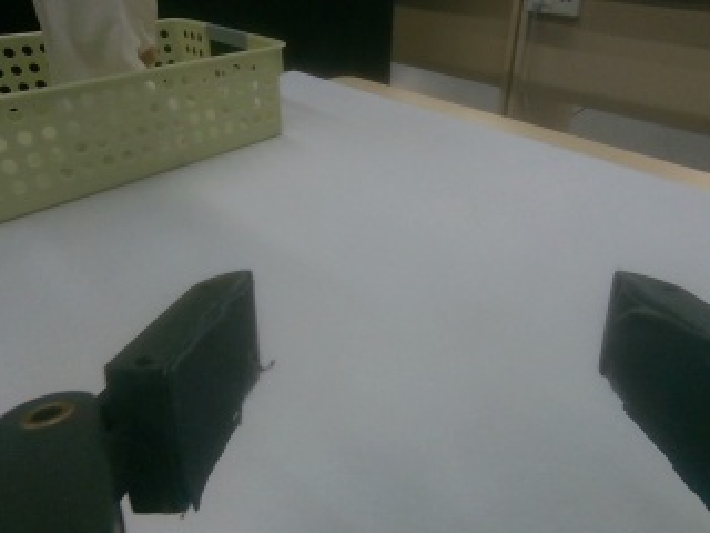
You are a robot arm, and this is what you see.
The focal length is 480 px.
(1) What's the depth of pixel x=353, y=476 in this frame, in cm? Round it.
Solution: It's about 18 cm away.
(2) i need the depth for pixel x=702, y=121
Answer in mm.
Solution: Pixel x=702, y=121 sits about 1372 mm away.
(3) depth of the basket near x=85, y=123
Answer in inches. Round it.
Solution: 14 in from the camera.
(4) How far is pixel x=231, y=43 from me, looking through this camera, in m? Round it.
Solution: I'd say 0.50 m.
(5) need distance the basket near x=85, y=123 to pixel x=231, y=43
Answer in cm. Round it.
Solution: They're about 20 cm apart.
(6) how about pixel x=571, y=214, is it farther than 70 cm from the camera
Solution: no
